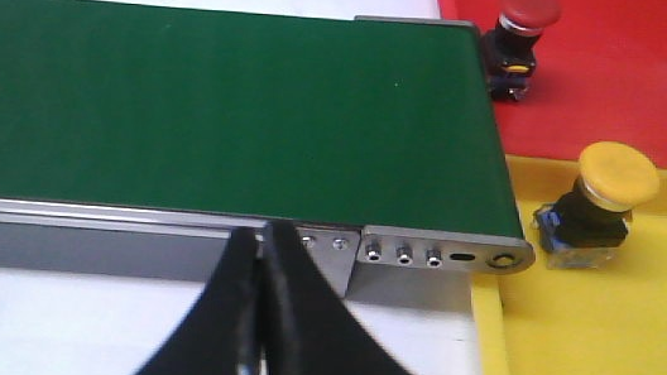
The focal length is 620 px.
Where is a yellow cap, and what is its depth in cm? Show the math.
Position in the image: (620, 178)
Edge pixels: (581, 176), (657, 176)
Span in the image = 657 − 581 = 76 px
True span ≈ 3.6 cm
Distance from the camera = focal length × true span / span in the image = 620 × 3.6 / 76 = 29.4 cm
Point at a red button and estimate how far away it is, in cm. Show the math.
Position in the image: (528, 5)
Edge pixels: (502, 6), (558, 6)
Span in the image = 558 − 502 = 56 px
True span ≈ 3.4 cm
Distance from the camera = focal length × true span / span in the image = 620 × 3.4 / 56 = 37.6 cm
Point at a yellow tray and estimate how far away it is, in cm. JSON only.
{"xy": [572, 340], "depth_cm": 32.7}
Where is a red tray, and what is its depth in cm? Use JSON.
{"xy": [600, 75], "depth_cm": 46.2}
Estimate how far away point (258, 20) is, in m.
0.386
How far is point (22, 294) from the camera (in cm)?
33.9
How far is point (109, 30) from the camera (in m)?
0.376
